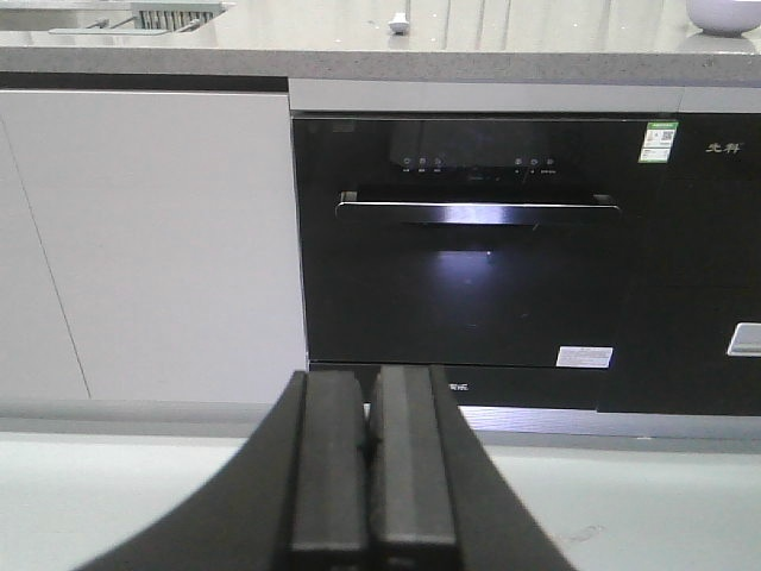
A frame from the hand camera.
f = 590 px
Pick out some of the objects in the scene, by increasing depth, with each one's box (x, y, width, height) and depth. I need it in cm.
- white cabinet: [0, 92, 306, 310]; 98.6 cm
- black built-in oven: [294, 114, 467, 300]; 99.3 cm
- white cabinet: [0, 120, 87, 280]; 114.3 cm

